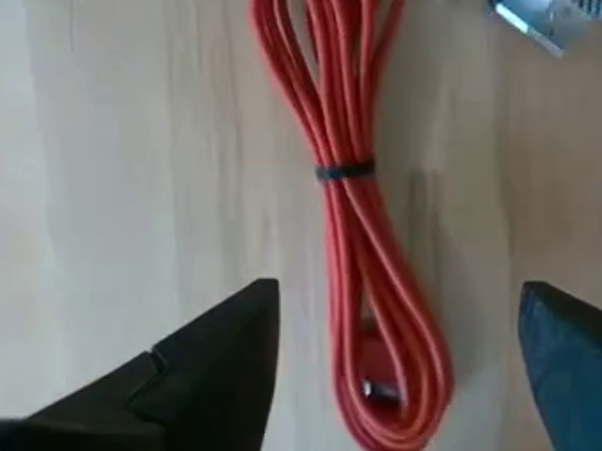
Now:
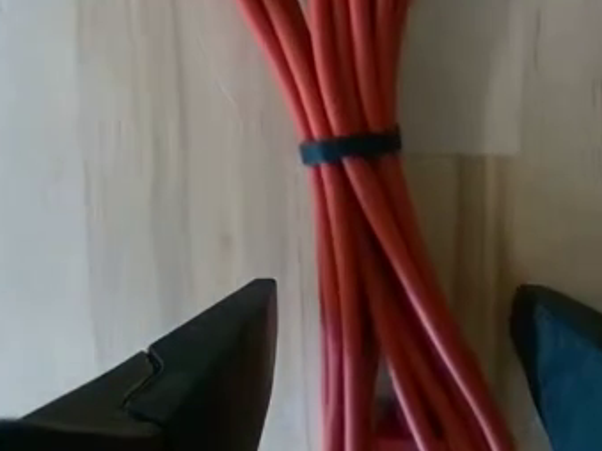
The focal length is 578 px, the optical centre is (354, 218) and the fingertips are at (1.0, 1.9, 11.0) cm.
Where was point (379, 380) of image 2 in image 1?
[363, 307]
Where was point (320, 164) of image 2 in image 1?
[328, 181]
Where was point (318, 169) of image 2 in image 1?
[327, 184]
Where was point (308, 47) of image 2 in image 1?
[320, 110]
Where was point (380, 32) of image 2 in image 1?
[362, 102]
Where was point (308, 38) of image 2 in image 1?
[323, 111]
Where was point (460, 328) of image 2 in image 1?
[412, 274]
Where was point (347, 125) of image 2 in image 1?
[343, 158]
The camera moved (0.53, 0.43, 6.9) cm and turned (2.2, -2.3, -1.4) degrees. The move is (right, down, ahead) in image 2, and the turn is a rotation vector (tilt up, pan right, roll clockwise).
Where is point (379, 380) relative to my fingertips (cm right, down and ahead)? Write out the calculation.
Same point in image 1: (363, 307)
Lens distortion: small
Without the rotation = (363, 307) rotated by (-2.2, 2.3, 1.4) degrees = (384, 330)
Disparity in y = 330 − 380 = -50 px
Pixels from centre = 330 − 218 = 112 px
Depth = (focal length × move down − pixels from centre × move ahead) / disparity = (578 × 0.43 − 112 × 6.9) / (-50) = (248.54 − 772.8) / (-50) = -524.26 / (-50) = 10.5 cm
Right of the camera = (x − centre x) × depth / focal length = (379 − 354) × 10.5 / 578 = 0.5 cm
Down from the camera = (y − centre y) × depth / focal length = (380 − 218) × 10.5 / 578 = 2.9 cm
Offset = (right, down, depth) − fingertips = (0.5, 2.9, 10.5) − (1.0, 1.9, 11.0) = (-0.5, 1.0, -0.5) cm
If I closed now, would that point be between the fingertips? yes
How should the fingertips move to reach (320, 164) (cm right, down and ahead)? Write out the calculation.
Same point in image 1: (328, 181)
Lens distortion: small
Without the rotation = (328, 181) rotated by (-2.2, 2.3, 1.4) degrees = (352, 203)
Disparity in y = 203 − 164 = 39 px
Pixels from centre = 203 − 218 = -15 px
Depth = (focal length × move down − pixels from centre × move ahead) / disparity = (578 × 0.43 − (-15) × 6.9) / 39 = (248.54 − (-103.5)) / 39 = 352.04 / 39 = 9.0 cm
Right of the camera = (x − centre x) × depth / focal length = (320 − 354) × 9.0 / 578 = -0.5 cm
Down from the camera = (y − centre y) × depth / focal length = (164 − 218) × 9.0 / 578 = -0.8 cm
Offset = (right, down, depth) − fingertips = (-0.5, -0.8, 9.0) − (1.0, 1.9, 11.0) = (-1.5, -2.7, -2.0) cm
If I closed now, would that point be between the fingertips? no
